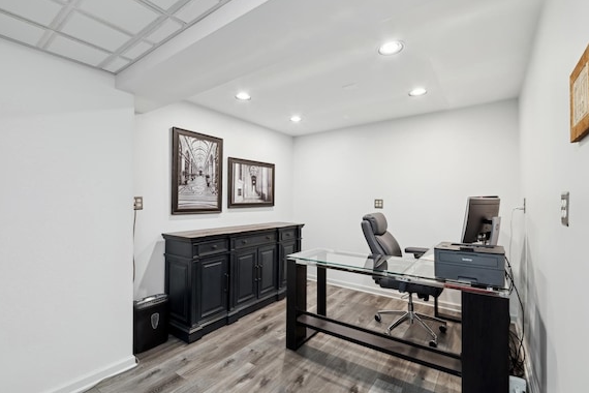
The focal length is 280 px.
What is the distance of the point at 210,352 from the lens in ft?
8.01

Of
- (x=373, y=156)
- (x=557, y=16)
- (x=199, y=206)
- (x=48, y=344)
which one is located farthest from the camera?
(x=373, y=156)

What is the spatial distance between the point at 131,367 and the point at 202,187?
186cm

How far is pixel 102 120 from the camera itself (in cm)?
213

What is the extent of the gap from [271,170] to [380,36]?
2718 millimetres

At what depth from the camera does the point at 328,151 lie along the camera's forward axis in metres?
4.48

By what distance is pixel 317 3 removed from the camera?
1.26m

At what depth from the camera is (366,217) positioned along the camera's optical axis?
2885 mm

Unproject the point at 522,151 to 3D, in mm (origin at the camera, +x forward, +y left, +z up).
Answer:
(2716, -2200, 432)

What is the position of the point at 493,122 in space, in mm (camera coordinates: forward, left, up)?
(3194, -2257, 836)

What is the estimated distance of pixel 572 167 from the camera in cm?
112

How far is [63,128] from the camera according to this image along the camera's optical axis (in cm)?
193

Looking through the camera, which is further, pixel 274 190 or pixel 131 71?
pixel 274 190

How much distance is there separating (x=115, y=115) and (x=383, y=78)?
2.30m

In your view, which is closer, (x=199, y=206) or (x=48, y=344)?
(x=48, y=344)

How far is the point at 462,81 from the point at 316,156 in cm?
234

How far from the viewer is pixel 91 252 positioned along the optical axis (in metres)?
2.05

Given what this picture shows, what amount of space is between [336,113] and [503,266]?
2.54 meters

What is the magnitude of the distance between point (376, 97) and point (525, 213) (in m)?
1.81

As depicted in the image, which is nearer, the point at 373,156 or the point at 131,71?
the point at 131,71

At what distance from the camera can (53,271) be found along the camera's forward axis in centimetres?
187

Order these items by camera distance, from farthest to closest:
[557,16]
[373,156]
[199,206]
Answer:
1. [373,156]
2. [199,206]
3. [557,16]

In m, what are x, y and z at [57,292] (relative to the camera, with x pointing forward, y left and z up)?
(1.88, 1.62, -0.66)
